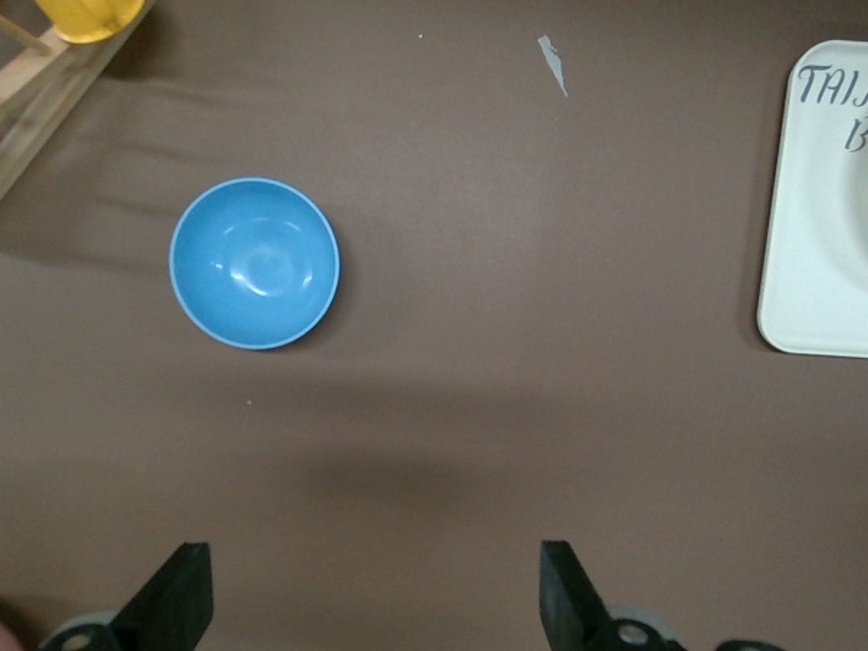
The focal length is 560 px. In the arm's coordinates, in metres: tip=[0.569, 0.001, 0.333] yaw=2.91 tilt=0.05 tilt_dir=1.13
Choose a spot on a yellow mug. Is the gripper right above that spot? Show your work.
Yellow mug: pixel (84, 16)
Spot straight below the gripper: (405, 360)
Error right in the picture ≈ -0.219 m
Error up in the picture ≈ 0.265 m
Picture right, in the arm's axes = (cos(yaw), sin(yaw)) = (cos(2.91), sin(2.91)) = (-0.973, 0.230)
Picture up, in the arm's axes = (-sin(yaw), cos(yaw)) = (-0.230, -0.973)
Move = error right · picture right + error up · picture up = -0.219 · (-0.973, 0.230) + 0.265 · (-0.230, -0.973) = (0.152, -0.308) m
Target = tip + move = (0.569, 0.001) + (0.152, -0.308) = (0.721, -0.307) m
Length of the move = √(0.152² + (-0.308)²) = 0.343 m
Lined up (within 0.02 m)? 0.343 ≥ 0.02, so no
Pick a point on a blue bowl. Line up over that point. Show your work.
Blue bowl: pixel (253, 256)
Spot straight below the gripper: (405, 360)
Error right in the picture ≈ -0.127 m
Error up in the picture ≈ 0.095 m
Picture right, in the arm's axes = (cos(yaw), sin(yaw)) = (cos(2.91), sin(2.91)) = (-0.973, 0.230)
Picture up, in the arm's axes = (-sin(yaw), cos(yaw)) = (-0.230, -0.973)
Move = error right · picture right + error up · picture up = -0.127 · (-0.973, 0.230) + 0.095 · (-0.230, -0.973) = (0.102, -0.122) m
Target = tip + move = (0.569, 0.001) + (0.102, -0.122) = (0.671, -0.121) m
Length of the move = √(0.102² + (-0.122)²) = 0.159 m
Lined up before the move (within 0.02 m)? 0.159 ≥ 0.02, so no
